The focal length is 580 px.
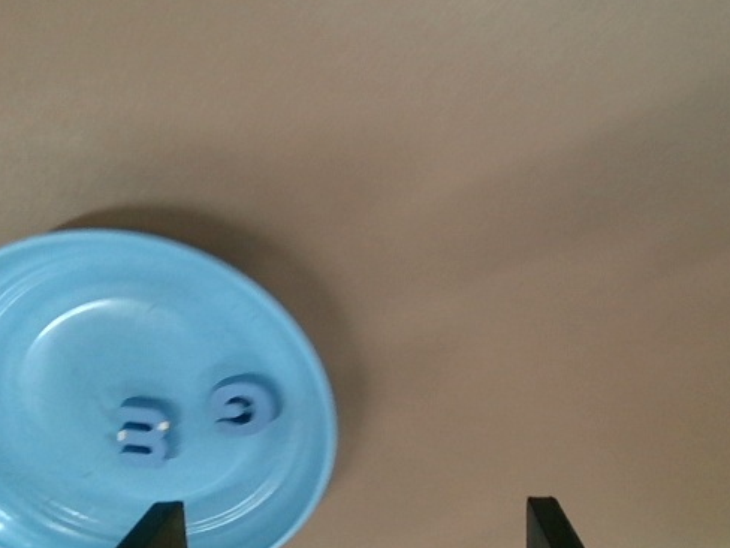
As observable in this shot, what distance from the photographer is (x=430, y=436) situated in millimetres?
312

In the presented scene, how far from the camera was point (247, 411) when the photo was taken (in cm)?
29.5

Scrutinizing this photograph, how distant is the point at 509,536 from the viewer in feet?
1.10

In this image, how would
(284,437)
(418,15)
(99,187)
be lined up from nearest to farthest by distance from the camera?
(418,15), (99,187), (284,437)

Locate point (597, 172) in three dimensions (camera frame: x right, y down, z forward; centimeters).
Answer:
(10.9, -4.7, 26.7)

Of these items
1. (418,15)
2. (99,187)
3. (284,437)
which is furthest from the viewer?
(284,437)

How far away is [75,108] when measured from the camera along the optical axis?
0.26 metres

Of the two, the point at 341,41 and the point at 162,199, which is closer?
the point at 341,41

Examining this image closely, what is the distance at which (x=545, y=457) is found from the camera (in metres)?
0.32

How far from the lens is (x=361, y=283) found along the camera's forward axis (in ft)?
0.93

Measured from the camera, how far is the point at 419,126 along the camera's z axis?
0.26 m

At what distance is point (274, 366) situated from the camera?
287mm

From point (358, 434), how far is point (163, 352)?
4.29 inches

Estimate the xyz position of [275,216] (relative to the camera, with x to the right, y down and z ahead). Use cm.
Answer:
(-4.1, -2.6, 27.1)

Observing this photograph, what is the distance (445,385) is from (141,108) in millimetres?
195

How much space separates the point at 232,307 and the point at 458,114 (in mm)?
137

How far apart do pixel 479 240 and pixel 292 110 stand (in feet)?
0.34

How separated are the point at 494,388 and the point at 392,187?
120 millimetres

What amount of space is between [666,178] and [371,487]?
0.22 meters

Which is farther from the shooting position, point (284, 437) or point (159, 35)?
point (284, 437)

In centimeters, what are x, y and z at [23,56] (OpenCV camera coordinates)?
(-14.0, -8.9, 24.8)

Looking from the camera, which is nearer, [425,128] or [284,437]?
[425,128]

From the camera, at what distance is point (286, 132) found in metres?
0.26
